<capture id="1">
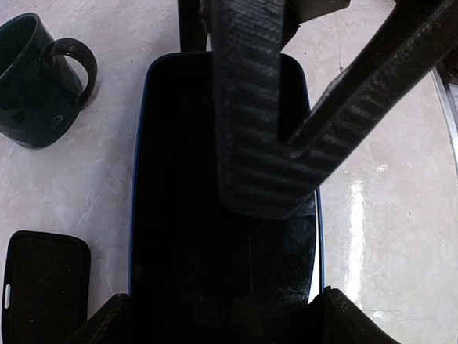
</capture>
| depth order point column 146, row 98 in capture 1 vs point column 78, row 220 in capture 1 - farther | point column 78, row 220 in capture 1 |
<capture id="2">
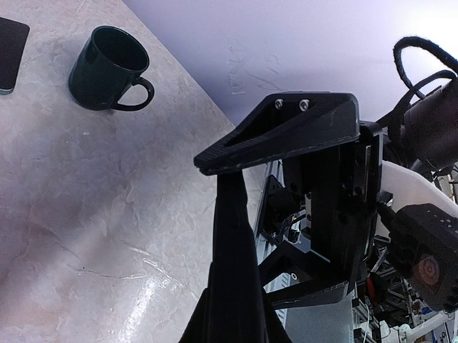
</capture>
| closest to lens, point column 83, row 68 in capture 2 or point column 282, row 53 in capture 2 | point column 83, row 68 in capture 2 |
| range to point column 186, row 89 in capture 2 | 528 millimeters |
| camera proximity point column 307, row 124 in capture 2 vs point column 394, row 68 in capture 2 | point column 307, row 124 in capture 2 |
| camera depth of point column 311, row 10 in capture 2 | 497 millimeters |
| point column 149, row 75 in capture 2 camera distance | 443 millimeters |
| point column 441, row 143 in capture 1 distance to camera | 175 millimeters |
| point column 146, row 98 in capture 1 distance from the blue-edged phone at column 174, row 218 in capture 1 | 52 millimeters |
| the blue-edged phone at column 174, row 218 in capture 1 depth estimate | 101 millimeters |
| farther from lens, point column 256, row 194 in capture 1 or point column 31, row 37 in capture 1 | point column 31, row 37 in capture 1 |
